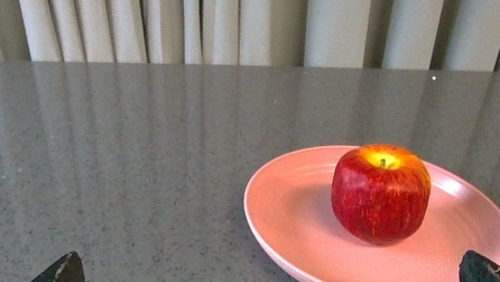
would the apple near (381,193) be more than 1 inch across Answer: yes
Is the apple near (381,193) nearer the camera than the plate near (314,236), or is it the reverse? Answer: the apple
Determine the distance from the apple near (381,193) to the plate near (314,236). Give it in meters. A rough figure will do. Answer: 0.07 meters
